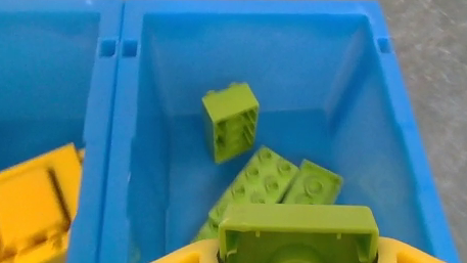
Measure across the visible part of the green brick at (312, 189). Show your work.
Real size ≈ 3.2 cm
Endpoints: (294, 180), (334, 200)
Size in pixels = √((334 - 294)² + (200 - 180)²) = 45 px
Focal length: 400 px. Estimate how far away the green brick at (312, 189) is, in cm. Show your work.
Depth = focal length × real size / size in pixels = 400 × 3.2 / 45 = 28.4 cm
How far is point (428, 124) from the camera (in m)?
0.349
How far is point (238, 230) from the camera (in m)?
0.076
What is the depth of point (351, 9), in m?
0.247
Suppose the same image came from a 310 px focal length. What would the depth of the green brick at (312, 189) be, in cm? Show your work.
Depth = focal length × real size / size in pixels = 310 × 3.2 / 45 = 22.0 cm
